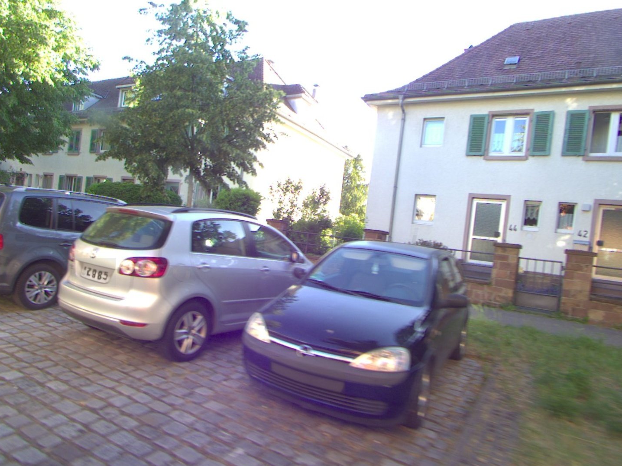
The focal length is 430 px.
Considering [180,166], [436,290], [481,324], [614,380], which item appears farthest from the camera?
[180,166]

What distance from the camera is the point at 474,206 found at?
49.2 feet

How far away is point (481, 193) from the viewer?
14.7 m

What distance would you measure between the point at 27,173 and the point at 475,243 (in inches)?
1134

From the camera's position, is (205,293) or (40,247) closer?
(205,293)

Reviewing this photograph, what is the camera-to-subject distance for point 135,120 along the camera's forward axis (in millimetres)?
9494

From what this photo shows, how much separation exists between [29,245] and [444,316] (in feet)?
17.3

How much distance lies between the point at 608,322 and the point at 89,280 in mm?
10194

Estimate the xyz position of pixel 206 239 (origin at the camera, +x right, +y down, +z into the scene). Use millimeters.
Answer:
(-1164, 73, 4703)

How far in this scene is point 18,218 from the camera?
5462 mm

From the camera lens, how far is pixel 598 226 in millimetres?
13283

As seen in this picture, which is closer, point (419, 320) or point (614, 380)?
point (419, 320)

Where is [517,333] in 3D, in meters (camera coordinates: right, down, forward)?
(3.45, 1.62, 7.33)

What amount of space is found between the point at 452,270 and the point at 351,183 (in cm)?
3346

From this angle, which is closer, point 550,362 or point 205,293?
point 205,293

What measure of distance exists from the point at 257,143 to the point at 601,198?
10288mm

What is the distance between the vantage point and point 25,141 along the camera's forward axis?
55.5ft

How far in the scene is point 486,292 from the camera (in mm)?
10747

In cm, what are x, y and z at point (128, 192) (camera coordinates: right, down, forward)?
(-761, -161, 1741)

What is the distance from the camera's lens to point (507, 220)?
46.9 feet

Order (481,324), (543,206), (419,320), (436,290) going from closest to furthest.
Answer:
(419,320) → (436,290) → (481,324) → (543,206)

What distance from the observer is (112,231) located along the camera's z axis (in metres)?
4.89

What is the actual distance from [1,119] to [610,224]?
22.2m
